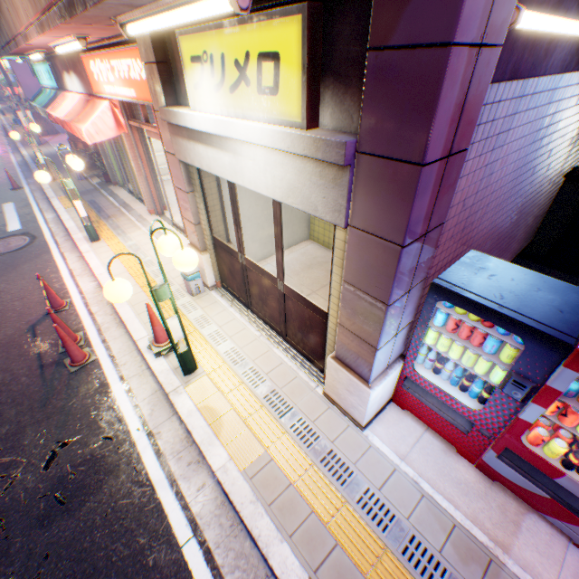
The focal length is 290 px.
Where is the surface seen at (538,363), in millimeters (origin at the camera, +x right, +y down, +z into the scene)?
(2018, 597, 2344)

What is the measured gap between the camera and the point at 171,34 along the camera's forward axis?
11.9 ft

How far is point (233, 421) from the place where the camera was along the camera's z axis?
387 cm

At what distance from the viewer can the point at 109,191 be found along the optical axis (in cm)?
1130

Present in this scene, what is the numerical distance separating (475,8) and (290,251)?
6020mm

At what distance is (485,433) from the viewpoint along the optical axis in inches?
120

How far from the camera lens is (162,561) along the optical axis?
2949mm

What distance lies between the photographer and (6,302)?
6.34 metres

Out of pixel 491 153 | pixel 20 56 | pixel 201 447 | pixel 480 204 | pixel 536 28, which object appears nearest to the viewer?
pixel 536 28

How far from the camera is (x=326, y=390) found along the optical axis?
4039 mm

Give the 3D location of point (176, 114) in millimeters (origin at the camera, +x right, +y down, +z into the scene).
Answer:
(-1490, -2316, 3830)

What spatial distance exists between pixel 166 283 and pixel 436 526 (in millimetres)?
3945

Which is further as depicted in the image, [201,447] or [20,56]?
[20,56]

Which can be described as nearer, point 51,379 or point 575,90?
point 575,90

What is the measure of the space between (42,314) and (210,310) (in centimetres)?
359

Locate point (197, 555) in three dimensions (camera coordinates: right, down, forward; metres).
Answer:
(-0.95, 2.73, 2.98)

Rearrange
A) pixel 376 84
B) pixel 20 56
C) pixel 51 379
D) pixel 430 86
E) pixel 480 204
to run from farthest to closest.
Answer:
pixel 20 56 → pixel 51 379 → pixel 480 204 → pixel 376 84 → pixel 430 86

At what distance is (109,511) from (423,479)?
141 inches

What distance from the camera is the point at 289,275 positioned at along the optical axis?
6.54m

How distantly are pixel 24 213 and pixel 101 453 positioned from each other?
10.8m

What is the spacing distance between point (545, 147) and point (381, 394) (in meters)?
4.23

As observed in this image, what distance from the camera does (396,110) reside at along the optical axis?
1818 mm

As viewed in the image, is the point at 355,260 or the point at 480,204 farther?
the point at 480,204
